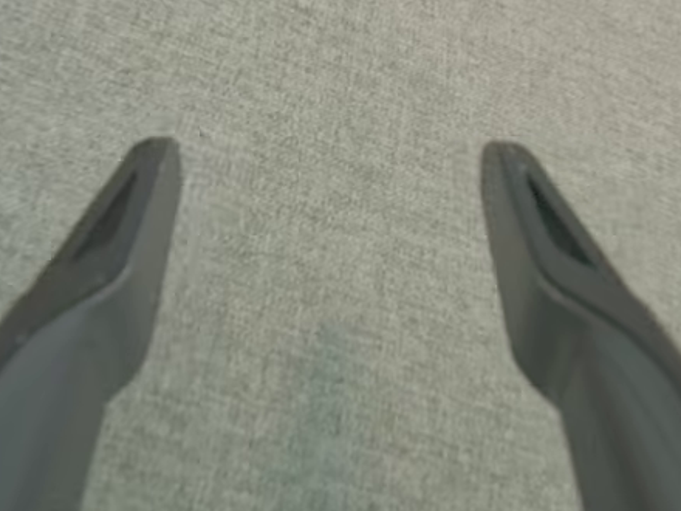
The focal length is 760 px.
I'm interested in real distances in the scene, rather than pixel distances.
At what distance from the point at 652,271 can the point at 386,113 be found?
0.071 m

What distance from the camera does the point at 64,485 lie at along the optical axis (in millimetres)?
72

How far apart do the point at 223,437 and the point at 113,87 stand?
6.7 centimetres

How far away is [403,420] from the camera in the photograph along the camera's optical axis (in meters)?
0.142

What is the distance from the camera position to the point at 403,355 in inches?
5.74

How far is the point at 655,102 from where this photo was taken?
0.207 m

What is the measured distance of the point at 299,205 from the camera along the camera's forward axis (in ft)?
0.487

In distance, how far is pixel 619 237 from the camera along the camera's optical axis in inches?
7.06

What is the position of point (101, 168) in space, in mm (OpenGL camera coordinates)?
(-43, 16, -135)

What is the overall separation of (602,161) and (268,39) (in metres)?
0.088

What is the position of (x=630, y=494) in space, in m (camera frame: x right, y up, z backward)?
(0.026, -0.021, -0.073)

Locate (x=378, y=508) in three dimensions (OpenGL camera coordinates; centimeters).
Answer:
(0.6, -4.1, -13.5)

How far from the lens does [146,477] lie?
0.401 feet

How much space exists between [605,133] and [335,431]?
0.107 metres

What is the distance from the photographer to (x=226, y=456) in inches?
5.03

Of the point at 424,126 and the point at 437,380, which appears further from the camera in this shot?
the point at 424,126

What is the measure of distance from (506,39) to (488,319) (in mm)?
80

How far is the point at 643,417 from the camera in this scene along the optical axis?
0.075 m

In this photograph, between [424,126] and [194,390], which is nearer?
[194,390]
